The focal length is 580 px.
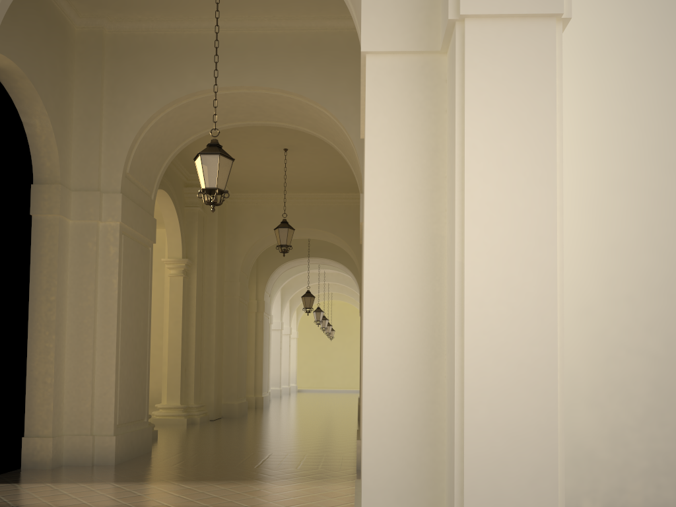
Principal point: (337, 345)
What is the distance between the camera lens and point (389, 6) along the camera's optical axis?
393 cm

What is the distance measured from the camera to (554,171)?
348 cm

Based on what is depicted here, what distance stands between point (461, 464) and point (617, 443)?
8.02 feet

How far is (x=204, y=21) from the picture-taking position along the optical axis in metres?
8.57

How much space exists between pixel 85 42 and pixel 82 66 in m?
0.36

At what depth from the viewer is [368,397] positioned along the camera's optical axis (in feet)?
12.6

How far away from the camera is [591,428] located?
5.16 metres

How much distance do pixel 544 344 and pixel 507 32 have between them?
75.2 inches

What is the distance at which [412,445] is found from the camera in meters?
3.83

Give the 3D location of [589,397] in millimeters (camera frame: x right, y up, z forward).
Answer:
(2253, -459, 5172)

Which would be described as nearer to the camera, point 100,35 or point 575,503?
point 575,503

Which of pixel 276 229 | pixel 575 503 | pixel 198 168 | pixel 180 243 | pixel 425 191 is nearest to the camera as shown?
pixel 425 191

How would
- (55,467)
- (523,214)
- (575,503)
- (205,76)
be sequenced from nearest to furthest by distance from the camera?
(523,214) < (575,503) < (55,467) < (205,76)

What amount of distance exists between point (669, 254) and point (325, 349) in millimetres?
38622

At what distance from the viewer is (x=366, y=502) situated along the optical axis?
3821 millimetres

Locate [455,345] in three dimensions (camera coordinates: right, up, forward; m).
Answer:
(0.71, 0.00, 3.49)

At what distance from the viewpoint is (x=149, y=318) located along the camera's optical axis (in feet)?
32.3

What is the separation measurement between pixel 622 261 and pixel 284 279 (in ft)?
73.3

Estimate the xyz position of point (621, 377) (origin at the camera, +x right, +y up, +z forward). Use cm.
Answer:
(254, -29, 517)

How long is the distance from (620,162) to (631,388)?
6.74 ft

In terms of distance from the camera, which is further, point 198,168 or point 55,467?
point 55,467

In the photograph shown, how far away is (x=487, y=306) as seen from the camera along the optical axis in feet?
11.3

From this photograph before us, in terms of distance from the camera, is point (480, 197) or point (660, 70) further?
point (660, 70)
